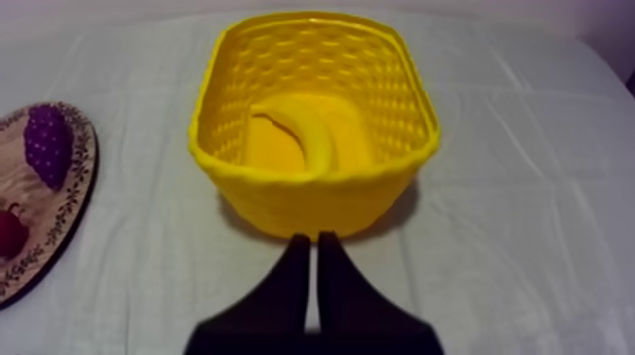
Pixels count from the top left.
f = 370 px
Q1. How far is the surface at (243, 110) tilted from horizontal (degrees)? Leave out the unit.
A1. 72

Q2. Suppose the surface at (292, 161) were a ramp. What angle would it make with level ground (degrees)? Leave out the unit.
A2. 4

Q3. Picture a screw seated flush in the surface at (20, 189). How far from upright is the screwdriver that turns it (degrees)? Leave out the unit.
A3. 2

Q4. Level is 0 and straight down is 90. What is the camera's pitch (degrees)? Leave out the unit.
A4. 53

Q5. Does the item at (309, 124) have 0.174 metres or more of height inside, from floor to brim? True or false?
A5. false

